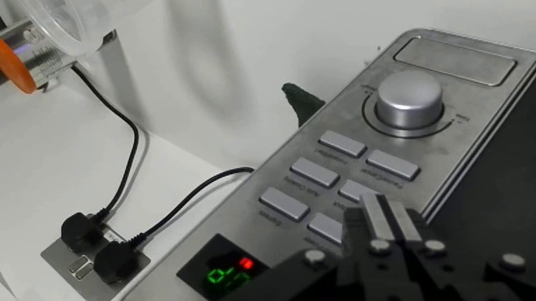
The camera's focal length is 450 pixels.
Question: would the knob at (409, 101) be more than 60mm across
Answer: No

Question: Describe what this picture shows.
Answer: A dark gripper reaches over the silver control panel of an appliance with a round knob, buttons and a digital display, next to two black plugs in a wall socket.

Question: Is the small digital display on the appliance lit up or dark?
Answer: The display is lit up.

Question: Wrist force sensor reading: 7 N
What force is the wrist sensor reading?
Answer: 7 N

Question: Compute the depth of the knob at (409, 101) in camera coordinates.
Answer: 210mm

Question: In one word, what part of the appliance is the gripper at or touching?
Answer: Buttons

